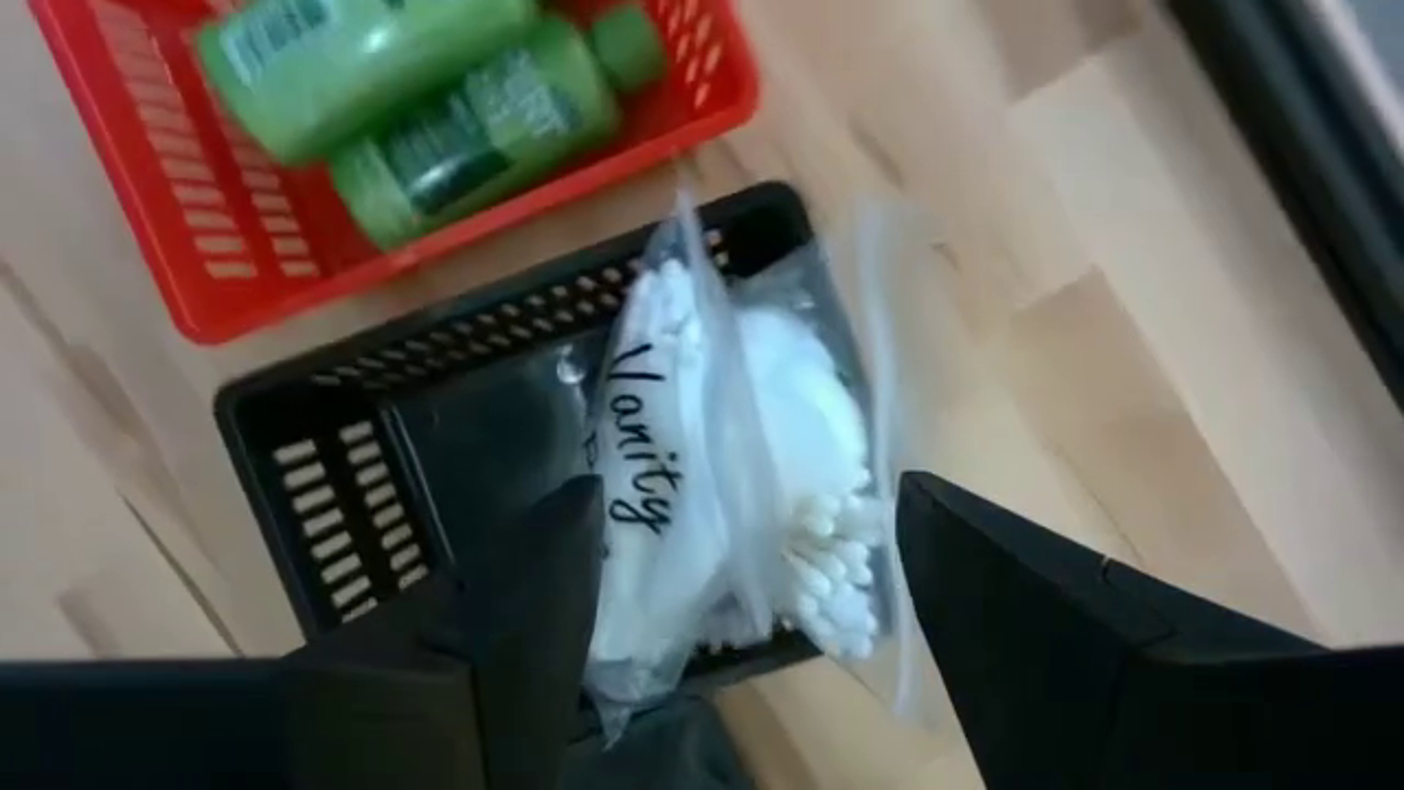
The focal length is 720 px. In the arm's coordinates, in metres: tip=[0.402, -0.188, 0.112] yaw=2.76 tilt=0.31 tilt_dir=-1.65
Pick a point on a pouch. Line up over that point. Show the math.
Pouch: pixel (725, 475)
Where the gripper would land: (768, 467)
Error right in the picture ≈ -0.009 m
Error up in the picture ≈ 0.000 m
Picture right, in the arm's axes = (cos(yaw), sin(yaw)) = (cos(2.76), sin(2.76)) = (-0.928, 0.372)
Picture up, in the arm's axes = (-sin(yaw), cos(yaw)) = (-0.372, -0.928)
Move = error right × picture right + error up × picture up = -0.009 × (-0.928, 0.372) + 0.000 × (-0.372, -0.928) = (0.008, -0.003) m
Goal = tip + move = (0.402, -0.188) + (0.008, -0.003) = (0.410, -0.191) m
Length of the move = √(0.008² + (-0.003)²) = 0.009 m
Lined up before moving (within 0.02 m)? 0.009 < 0.02, so yes
